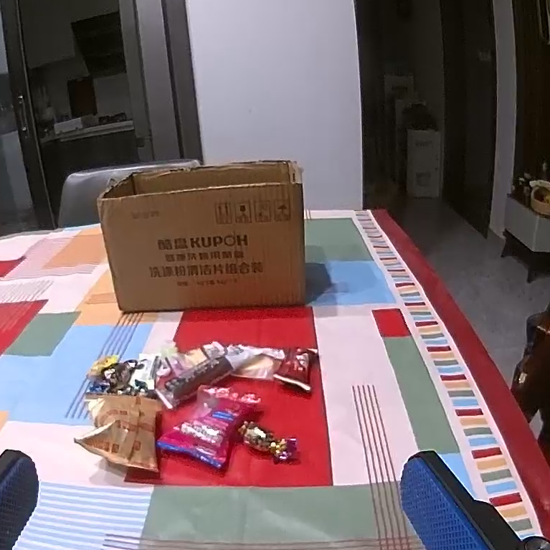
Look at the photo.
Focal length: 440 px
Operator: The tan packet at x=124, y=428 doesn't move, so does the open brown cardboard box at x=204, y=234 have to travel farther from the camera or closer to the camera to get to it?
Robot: Closer.
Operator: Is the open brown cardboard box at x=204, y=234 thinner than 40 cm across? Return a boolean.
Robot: True
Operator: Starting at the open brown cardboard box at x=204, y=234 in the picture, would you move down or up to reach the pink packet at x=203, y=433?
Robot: Down.
